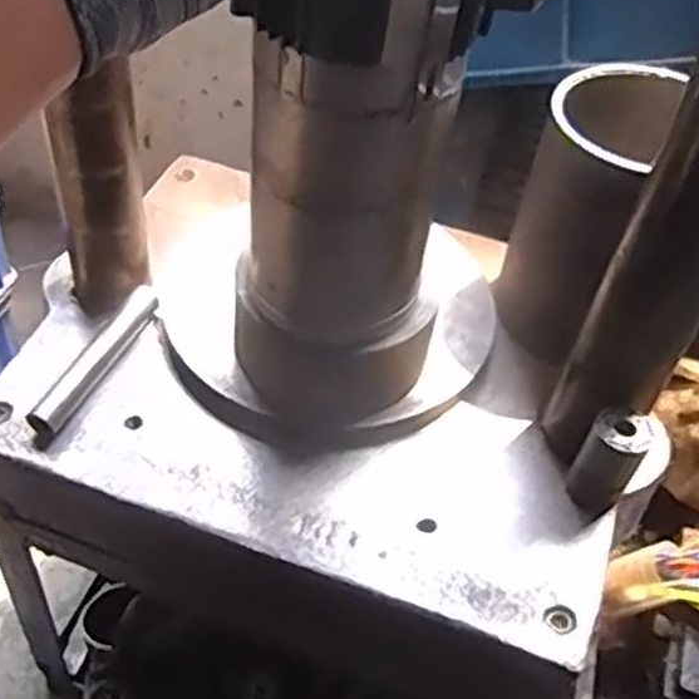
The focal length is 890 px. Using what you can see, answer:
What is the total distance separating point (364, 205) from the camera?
51.7 cm

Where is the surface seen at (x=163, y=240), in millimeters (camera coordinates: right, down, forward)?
(-167, -95, 785)

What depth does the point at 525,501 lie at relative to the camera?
636 millimetres

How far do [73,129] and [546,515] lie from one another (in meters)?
0.419

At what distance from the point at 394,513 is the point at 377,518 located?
0.043ft

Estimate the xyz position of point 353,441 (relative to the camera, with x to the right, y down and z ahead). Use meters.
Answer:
(0.000, 0.068, 0.644)

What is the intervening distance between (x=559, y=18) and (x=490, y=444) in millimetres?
360

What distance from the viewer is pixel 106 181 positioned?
638 millimetres

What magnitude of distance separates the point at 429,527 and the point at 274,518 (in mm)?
106

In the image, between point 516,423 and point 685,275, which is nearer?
point 685,275

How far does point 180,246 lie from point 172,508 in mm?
269

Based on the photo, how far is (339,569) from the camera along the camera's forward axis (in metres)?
0.584

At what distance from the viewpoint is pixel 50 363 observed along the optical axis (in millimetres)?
670

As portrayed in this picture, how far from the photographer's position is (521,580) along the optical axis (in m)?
0.591

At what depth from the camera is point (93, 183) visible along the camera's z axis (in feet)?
2.097

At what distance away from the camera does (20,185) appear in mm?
1348

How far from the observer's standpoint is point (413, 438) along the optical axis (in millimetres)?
659

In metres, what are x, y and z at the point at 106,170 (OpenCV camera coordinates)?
(-0.176, -0.127, 0.632)

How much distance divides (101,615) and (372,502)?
419 millimetres
